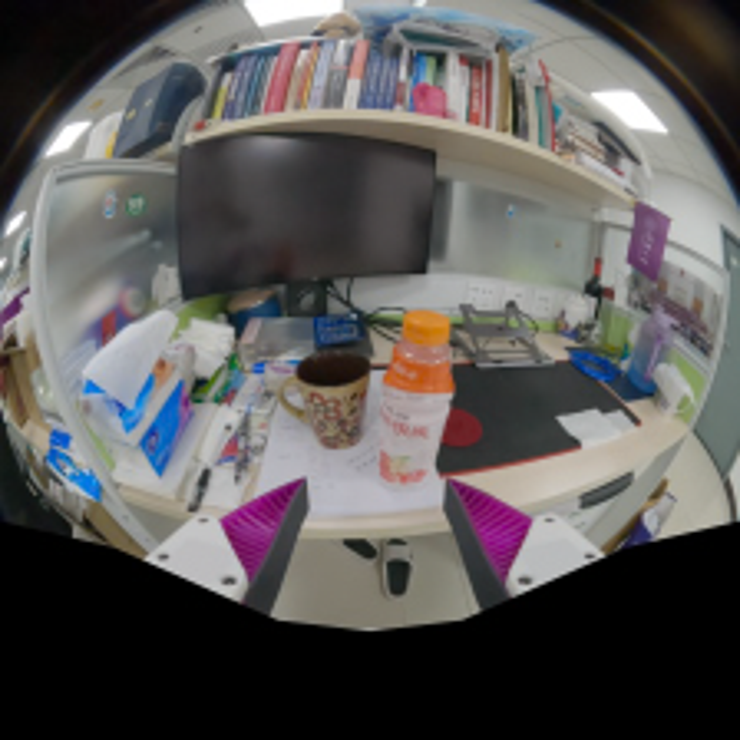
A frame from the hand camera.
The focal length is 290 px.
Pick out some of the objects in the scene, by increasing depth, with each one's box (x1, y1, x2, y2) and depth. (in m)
- clear plastic bottle: [380, 311, 456, 489]; 0.226 m
- white paper sheet: [258, 370, 443, 519]; 0.319 m
- brown patterned mug: [278, 350, 370, 449]; 0.388 m
- black monitor: [178, 135, 436, 301]; 0.445 m
- black desk mat: [436, 363, 641, 476]; 0.464 m
- metal laptop stand: [459, 301, 555, 370]; 0.740 m

